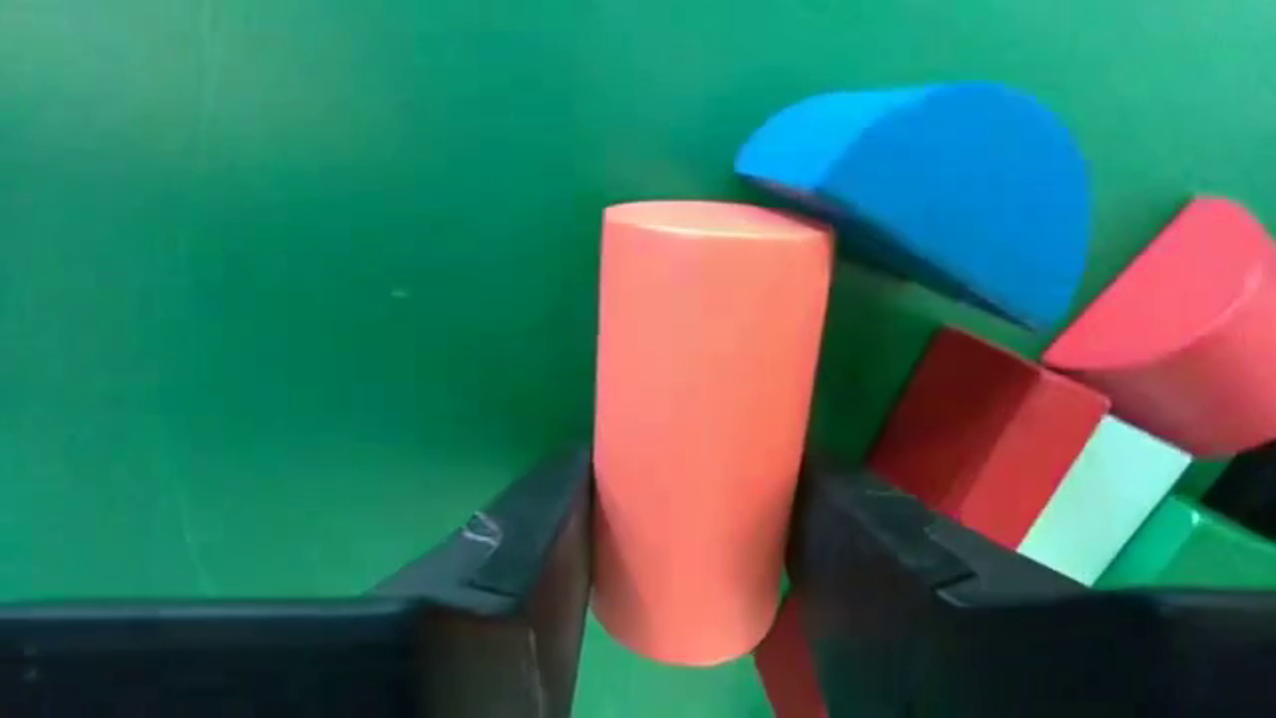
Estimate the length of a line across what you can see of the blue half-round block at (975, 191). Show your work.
Real size ≈ 4.1 cm
Endpoints: (779, 112), (1090, 237)
Apparent size = √((1090 - 779)² + (237 - 112)²) = 335 px
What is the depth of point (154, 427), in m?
0.086
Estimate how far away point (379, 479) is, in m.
0.095
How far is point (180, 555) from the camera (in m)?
0.091
